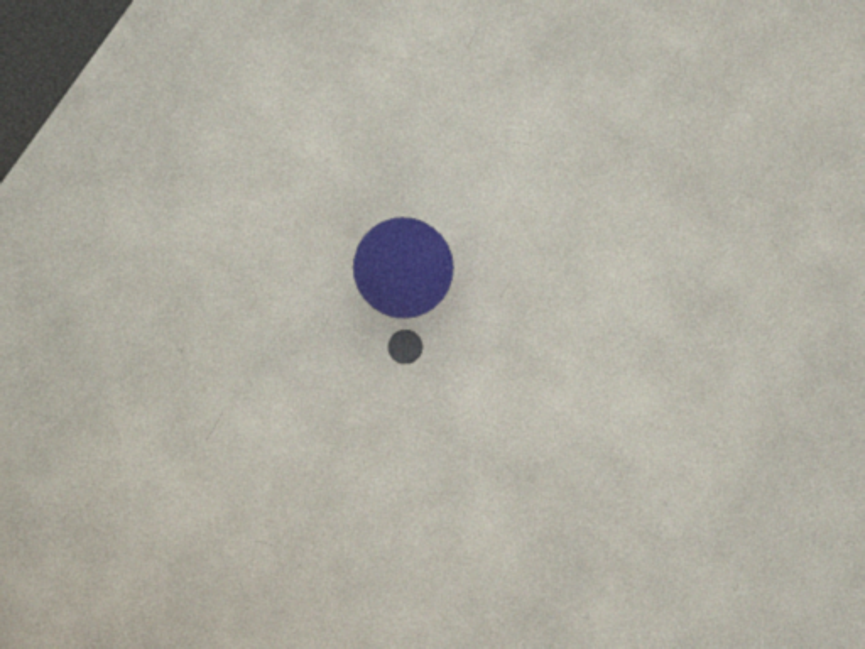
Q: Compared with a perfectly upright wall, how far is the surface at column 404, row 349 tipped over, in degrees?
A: 90
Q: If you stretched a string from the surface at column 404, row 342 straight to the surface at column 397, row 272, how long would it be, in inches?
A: 2.9
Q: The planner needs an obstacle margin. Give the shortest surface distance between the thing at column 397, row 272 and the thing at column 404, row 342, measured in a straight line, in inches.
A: 0.6
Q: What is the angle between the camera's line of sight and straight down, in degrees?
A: 4
